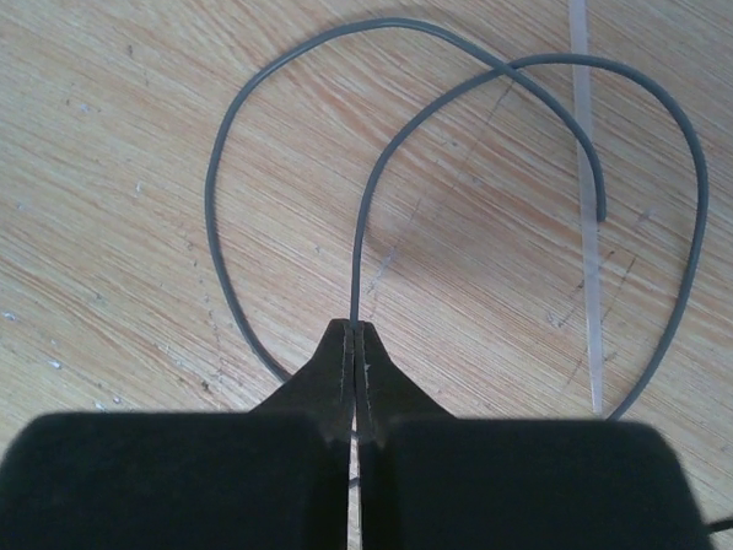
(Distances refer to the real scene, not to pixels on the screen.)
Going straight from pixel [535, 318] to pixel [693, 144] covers 7.2 centimetres.
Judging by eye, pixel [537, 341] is 17.0 centimetres from the camera.
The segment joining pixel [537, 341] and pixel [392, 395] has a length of 10.0 centimetres.
